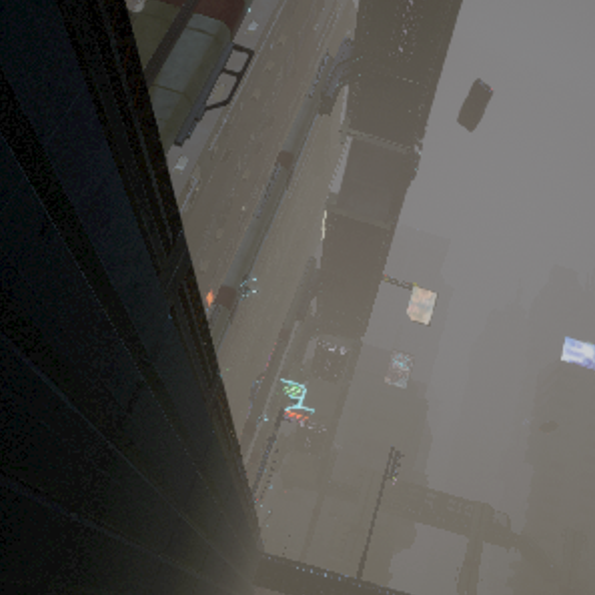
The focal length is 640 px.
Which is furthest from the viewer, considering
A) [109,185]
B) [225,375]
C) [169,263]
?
[225,375]

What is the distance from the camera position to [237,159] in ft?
154

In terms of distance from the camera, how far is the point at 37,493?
694cm

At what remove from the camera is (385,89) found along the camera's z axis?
43482 mm

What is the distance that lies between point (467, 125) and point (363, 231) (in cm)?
1203

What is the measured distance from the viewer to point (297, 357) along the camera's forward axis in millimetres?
70305

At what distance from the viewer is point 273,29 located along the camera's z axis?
46075 millimetres

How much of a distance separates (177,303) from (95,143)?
17.1 feet

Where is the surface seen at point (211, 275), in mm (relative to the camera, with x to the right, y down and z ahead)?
(-6057, -1542, 49435)

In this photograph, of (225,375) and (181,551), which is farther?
(225,375)

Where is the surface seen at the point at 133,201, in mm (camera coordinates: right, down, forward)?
(-1894, -1132, 8130)

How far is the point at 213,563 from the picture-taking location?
21049 millimetres

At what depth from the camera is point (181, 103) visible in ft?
51.3

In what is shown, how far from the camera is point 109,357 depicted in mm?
7474

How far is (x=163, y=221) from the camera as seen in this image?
361 inches

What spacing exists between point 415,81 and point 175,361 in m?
36.6

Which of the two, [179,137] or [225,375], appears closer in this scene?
[179,137]

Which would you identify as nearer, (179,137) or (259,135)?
(179,137)

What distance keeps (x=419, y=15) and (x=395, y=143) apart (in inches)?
504

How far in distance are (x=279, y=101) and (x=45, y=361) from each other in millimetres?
53685

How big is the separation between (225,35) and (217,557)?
16.0 m

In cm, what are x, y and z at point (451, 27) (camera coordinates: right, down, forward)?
(948, -1630, 3842)

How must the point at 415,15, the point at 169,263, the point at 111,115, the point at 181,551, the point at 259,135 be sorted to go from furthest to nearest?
the point at 259,135 > the point at 415,15 > the point at 181,551 > the point at 169,263 > the point at 111,115
